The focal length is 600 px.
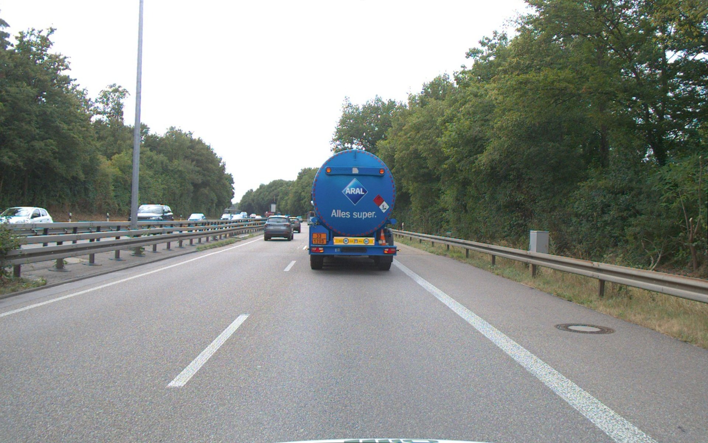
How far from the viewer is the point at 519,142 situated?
991 inches

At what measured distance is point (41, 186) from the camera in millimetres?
48571

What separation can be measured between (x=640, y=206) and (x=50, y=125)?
4174cm

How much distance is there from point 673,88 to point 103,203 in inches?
2333

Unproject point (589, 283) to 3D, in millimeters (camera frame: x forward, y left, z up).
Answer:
(13949, -5376, -1465)

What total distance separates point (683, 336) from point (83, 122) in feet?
159

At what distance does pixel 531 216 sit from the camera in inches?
1049

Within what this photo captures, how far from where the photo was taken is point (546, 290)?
1362 cm

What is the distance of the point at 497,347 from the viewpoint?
736 cm

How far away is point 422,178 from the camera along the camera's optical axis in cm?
4821

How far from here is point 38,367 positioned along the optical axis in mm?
6012

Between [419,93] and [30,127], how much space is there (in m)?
31.5

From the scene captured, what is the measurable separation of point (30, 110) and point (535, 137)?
1441 inches

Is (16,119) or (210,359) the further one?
(16,119)

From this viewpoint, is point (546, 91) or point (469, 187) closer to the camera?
point (546, 91)

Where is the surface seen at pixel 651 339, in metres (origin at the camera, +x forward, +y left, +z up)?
(8.02, -3.93, -1.55)

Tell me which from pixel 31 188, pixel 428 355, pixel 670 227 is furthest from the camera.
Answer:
pixel 31 188

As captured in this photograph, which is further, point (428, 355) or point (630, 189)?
point (630, 189)

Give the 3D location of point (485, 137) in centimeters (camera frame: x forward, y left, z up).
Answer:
(2627, -556, 338)

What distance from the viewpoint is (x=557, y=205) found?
23.2m

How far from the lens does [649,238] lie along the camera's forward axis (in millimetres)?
16613

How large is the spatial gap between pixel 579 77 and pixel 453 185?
20188 millimetres

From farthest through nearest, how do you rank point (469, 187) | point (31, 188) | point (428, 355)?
point (31, 188), point (469, 187), point (428, 355)
